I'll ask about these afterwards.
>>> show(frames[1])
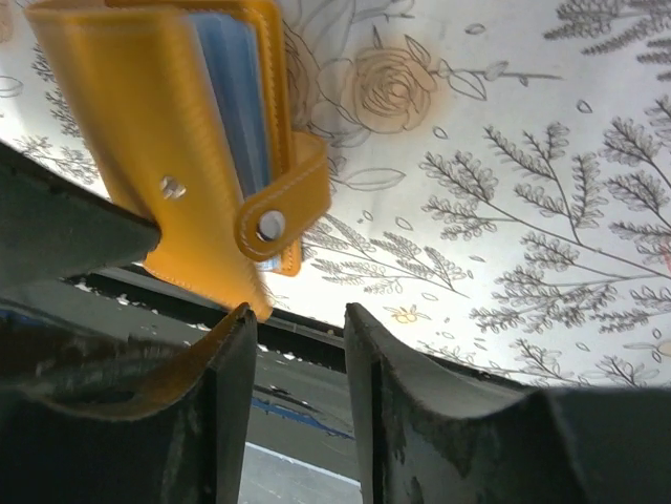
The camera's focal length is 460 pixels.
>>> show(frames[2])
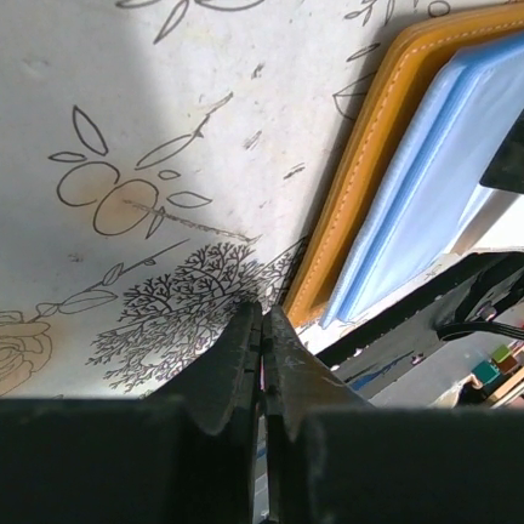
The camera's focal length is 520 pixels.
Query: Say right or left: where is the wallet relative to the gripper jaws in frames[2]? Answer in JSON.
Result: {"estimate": "right"}
